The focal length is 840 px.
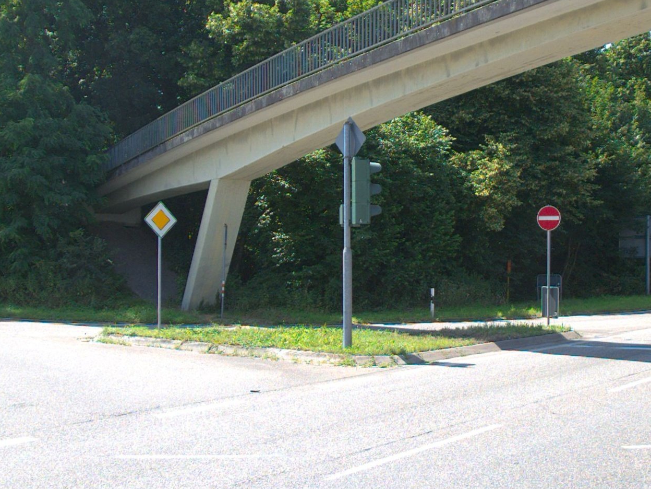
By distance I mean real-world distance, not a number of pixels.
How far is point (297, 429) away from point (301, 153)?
17.1 metres

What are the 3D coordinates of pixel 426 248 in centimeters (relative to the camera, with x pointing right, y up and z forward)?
(385, -15, 3202)

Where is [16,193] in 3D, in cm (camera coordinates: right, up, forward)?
(-1140, 179, 3168)

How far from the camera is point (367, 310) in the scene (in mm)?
29485

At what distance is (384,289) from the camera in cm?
3075

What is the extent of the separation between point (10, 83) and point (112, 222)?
768cm

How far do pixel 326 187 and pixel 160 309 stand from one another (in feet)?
22.6

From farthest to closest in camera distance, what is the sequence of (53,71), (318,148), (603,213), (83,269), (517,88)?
(603,213), (517,88), (53,71), (83,269), (318,148)

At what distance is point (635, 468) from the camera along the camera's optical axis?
6.48 metres

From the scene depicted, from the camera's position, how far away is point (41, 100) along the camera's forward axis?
3199 centimetres

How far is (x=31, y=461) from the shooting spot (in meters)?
7.42

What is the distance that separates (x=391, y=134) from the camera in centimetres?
3006

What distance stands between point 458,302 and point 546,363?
708 inches

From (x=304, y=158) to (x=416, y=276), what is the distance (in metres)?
6.08

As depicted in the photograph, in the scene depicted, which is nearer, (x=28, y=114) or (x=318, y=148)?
(x=318, y=148)

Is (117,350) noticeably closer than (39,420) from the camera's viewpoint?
No

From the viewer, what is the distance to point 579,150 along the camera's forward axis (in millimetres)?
43299

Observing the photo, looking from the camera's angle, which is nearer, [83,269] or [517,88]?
[83,269]

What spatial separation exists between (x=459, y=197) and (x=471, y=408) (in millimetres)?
24136

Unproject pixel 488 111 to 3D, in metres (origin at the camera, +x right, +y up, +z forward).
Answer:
(7.06, 5.51, 36.37)

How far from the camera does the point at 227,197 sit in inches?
1104

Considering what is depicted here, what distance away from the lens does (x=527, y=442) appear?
7.58 m

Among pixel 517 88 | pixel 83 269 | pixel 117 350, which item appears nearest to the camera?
pixel 117 350
